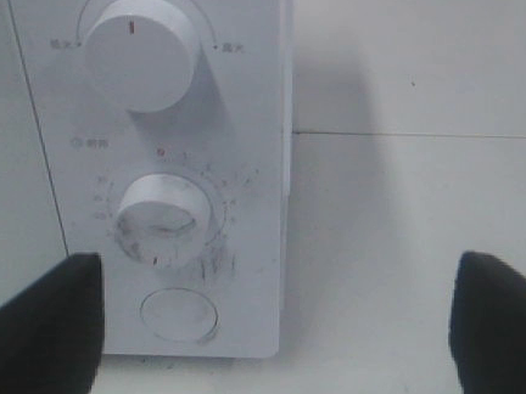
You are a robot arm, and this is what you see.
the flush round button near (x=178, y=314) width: 3.5 cm
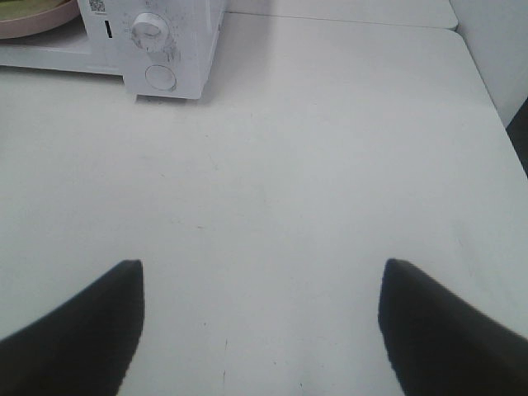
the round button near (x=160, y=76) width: 3.5 cm
